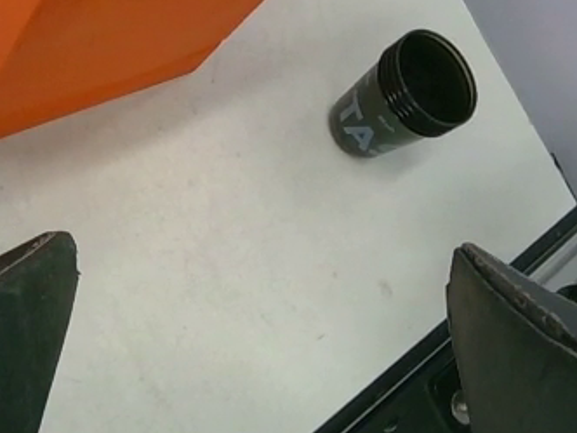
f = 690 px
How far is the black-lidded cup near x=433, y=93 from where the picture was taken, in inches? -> 23.9 in
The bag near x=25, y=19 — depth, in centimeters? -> 29.6 cm
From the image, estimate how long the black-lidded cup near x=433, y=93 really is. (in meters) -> 0.134 m
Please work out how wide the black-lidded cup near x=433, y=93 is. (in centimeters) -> 7.3 cm
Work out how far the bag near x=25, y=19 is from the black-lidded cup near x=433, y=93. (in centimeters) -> 39.6 cm
